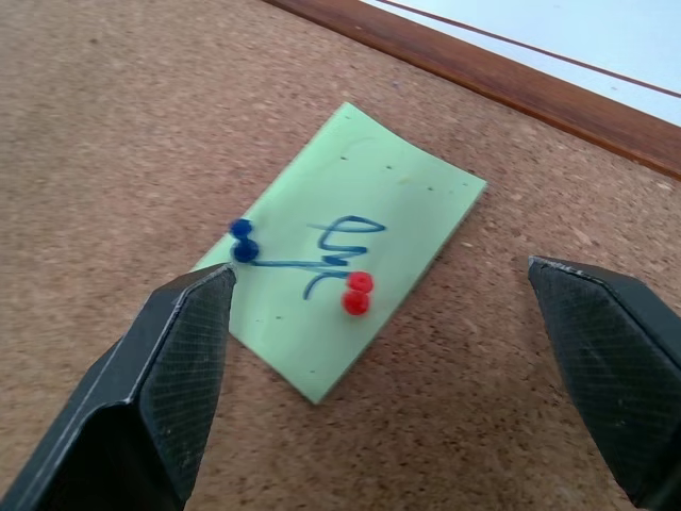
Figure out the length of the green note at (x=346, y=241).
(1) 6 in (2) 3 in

2

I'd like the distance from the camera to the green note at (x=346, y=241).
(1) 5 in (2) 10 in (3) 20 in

1

